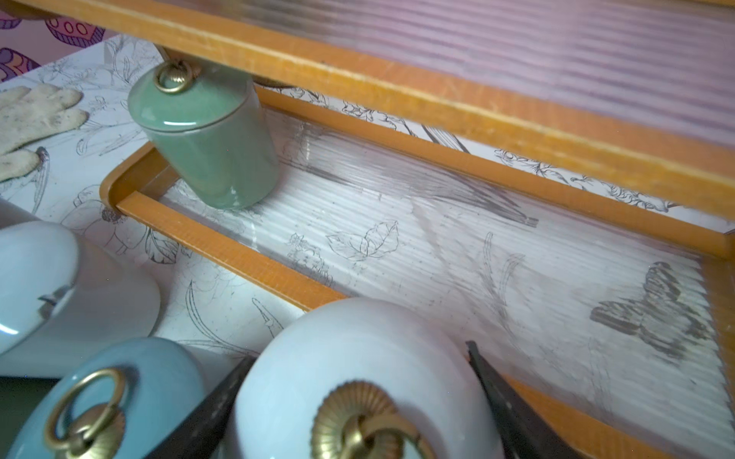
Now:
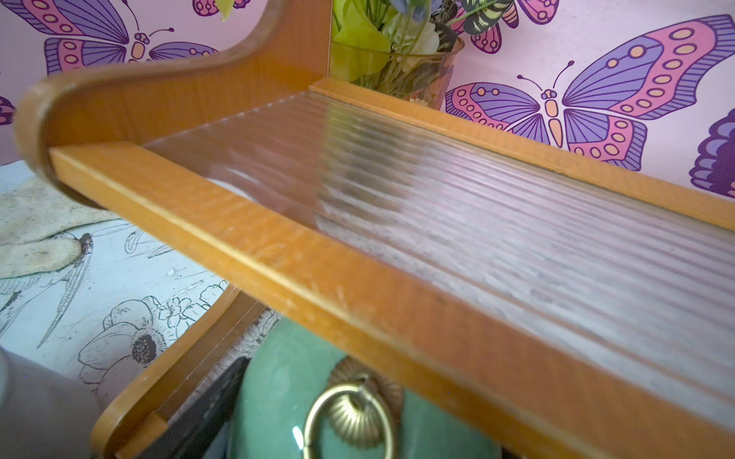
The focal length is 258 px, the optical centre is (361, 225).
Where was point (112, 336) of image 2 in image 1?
[83, 209]
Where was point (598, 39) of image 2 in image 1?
out of view
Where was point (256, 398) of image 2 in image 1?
moved
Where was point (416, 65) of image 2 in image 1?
out of view
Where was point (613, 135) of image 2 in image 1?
out of view
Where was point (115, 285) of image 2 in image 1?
[76, 178]
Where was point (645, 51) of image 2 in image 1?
out of view
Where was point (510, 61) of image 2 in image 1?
out of view
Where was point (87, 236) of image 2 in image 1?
[42, 149]
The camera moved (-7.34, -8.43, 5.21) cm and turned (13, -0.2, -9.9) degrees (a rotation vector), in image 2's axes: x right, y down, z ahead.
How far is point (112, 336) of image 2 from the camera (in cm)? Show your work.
Same point in image 1: (83, 209)
Lens distortion: small, but non-square pixels can throw off triangulation
Depth ≈ 20.2 cm
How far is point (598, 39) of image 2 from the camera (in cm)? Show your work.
Same point in image 1: out of view, so can't triangulate
Depth ≈ 33.8 cm
